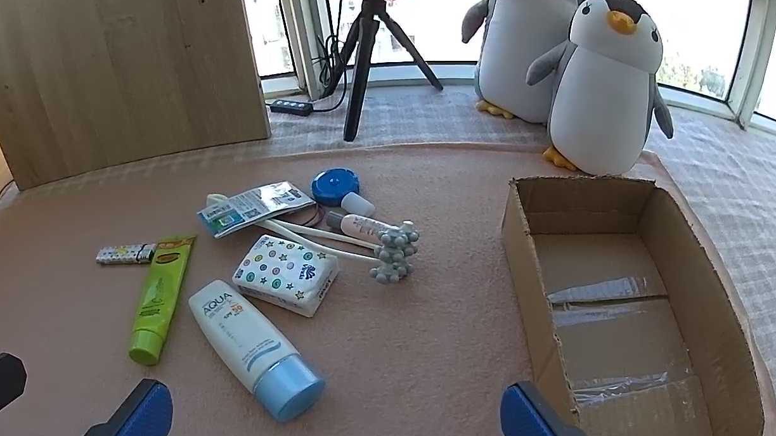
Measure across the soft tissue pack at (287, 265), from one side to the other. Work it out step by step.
Real span ~ 5.6 cm
Opposite edges: (273, 304), (297, 243)
Span in the image = sqrt((297 - 273)**2 + (304 - 243)**2) = 66 px
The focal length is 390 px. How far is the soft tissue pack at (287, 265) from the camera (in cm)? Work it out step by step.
Distance from the camera = focal length * real span / span in the image = 390 * 5.6 / 66 = 33.1 cm
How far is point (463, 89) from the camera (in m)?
0.537
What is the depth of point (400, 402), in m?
0.262
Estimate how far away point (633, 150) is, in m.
0.323
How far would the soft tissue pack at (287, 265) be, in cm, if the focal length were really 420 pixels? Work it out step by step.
Distance from the camera = focal length * real span / span in the image = 420 * 5.6 / 66 = 35.6 cm
